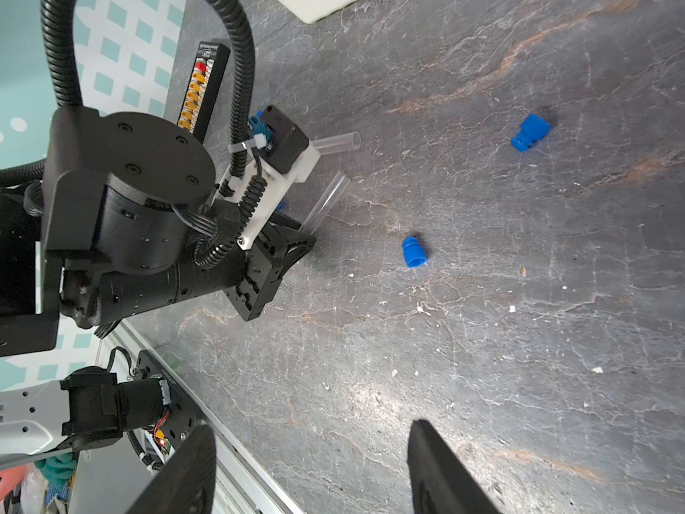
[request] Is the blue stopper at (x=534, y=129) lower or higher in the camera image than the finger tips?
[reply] Higher.
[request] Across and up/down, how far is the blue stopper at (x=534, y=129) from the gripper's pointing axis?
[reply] Right: 14.9 cm, up: 6.2 cm.
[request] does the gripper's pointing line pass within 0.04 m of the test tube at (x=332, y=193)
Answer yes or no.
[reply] Yes.
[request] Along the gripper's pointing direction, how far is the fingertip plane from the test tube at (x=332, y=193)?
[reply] About 27.3 cm.
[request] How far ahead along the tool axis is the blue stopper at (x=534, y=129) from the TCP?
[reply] About 17.3 cm.
